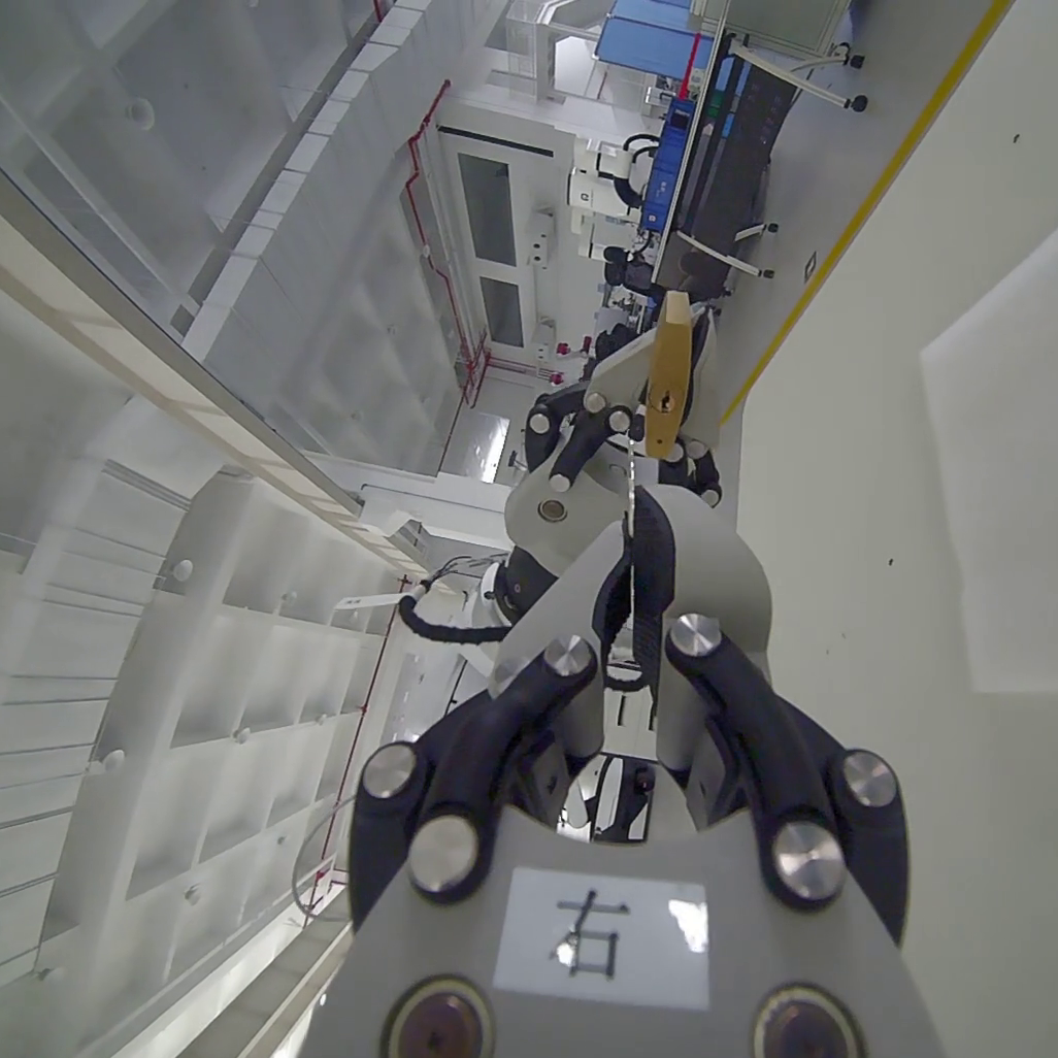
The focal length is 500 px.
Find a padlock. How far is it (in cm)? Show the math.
Location: (670, 377)
Opposite edges: (660, 459), (680, 292)
Size in the image = √((680 - 660)² + (459 - 292)²) = 168 px
Real size ≈ 5.4 cm
Distance from the camera = focal length · real size / size in the image = 500 · 5.4 / 168 = 16.1 cm
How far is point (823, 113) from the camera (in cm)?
246.4
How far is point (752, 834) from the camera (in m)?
0.062
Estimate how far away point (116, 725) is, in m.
2.823
